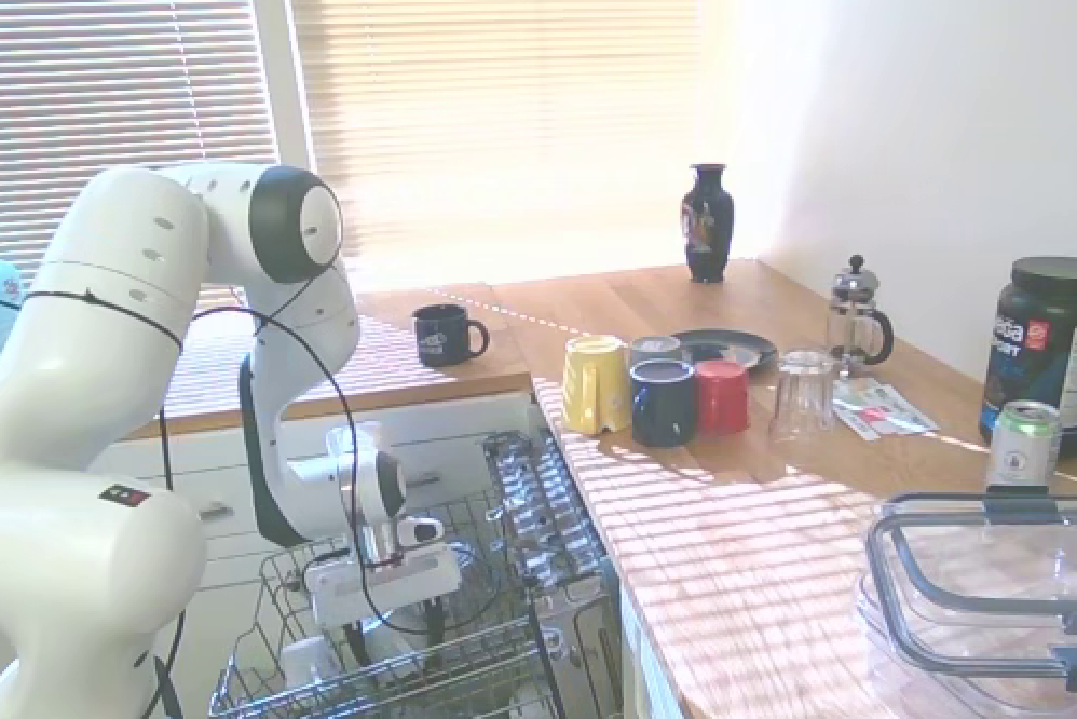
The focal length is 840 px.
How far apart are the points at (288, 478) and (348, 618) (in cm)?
23.1
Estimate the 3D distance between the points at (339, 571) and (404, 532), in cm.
9.6
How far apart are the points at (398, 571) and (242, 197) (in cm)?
58.9
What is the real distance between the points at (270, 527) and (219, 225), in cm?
40.9
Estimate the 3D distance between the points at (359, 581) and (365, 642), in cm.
8.3
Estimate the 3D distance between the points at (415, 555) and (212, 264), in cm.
53.6
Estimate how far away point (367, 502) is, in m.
1.007
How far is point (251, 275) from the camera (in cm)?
74.5
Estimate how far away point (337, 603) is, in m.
1.102
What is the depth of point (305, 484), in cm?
100.0
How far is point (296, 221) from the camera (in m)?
0.711
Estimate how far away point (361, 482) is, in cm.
100.5
